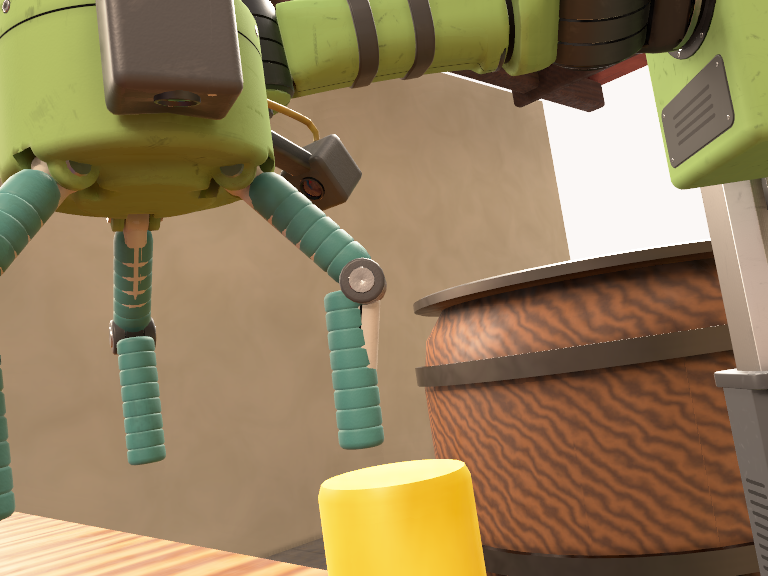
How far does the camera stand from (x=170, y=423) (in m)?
3.525

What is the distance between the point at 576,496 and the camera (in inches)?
48.54

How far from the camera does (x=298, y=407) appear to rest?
4076mm

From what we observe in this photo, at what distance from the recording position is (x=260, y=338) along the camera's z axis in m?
3.984

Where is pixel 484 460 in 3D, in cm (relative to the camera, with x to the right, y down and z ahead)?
(20.1, 34.5, 136.5)

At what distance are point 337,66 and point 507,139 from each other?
5828mm

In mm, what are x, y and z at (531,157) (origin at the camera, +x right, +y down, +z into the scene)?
(1364, -1207, 6316)

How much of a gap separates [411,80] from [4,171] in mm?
5400

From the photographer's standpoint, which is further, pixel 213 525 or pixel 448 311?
pixel 213 525

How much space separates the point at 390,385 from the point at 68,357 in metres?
2.084

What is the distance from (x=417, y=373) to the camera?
161.2 cm

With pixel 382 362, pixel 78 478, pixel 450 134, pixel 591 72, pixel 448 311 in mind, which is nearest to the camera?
pixel 448 311

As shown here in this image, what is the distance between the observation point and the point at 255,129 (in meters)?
0.208

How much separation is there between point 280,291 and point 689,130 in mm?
3666

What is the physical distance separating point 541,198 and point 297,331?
3109 mm

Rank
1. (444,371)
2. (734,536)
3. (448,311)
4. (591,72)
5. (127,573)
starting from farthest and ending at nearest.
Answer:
1. (591,72)
2. (448,311)
3. (444,371)
4. (734,536)
5. (127,573)

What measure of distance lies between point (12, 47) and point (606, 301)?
1.189 meters

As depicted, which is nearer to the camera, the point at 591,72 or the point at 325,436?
the point at 325,436

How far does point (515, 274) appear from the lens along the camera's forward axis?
130.6 cm

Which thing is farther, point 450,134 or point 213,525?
point 450,134

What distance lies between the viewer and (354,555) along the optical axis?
0.263 m

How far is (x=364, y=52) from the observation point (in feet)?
1.652

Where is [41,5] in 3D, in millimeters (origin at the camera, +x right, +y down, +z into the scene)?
(-93, -77, 186)
